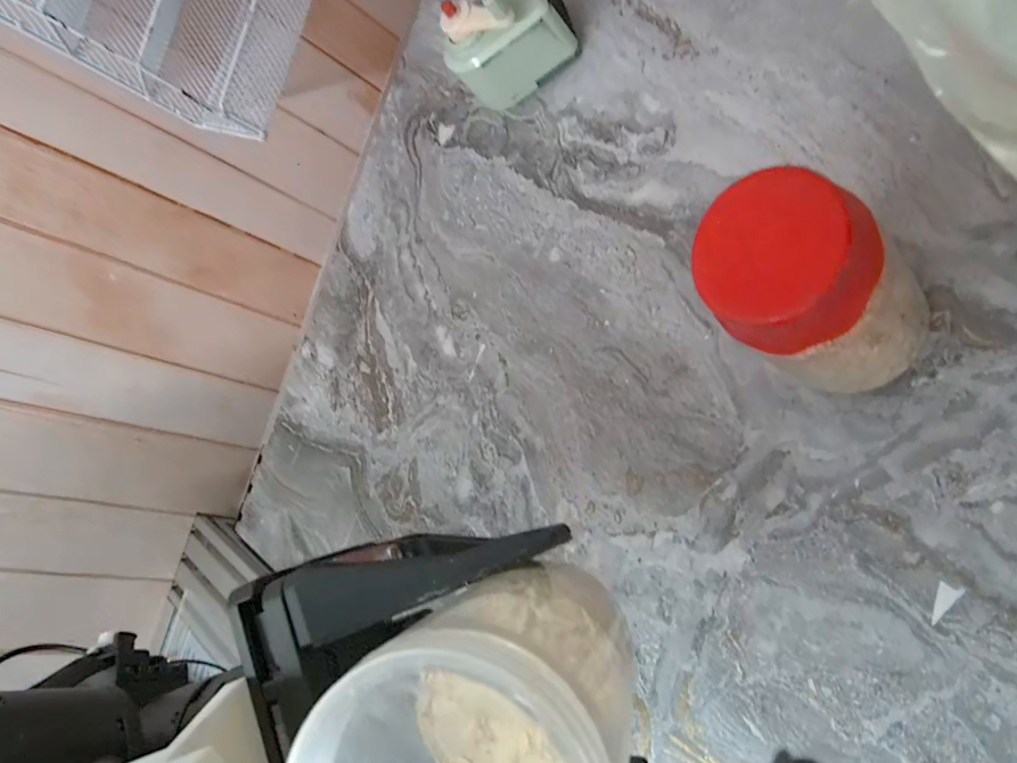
> Planning a pinch grasp on the red lid at 787,251: how wide is it, in centimetres? Number only.
7.2
> Could you estimate how far the red lid at 787,251 is from the camera, in centimetres? Number only.
30.3
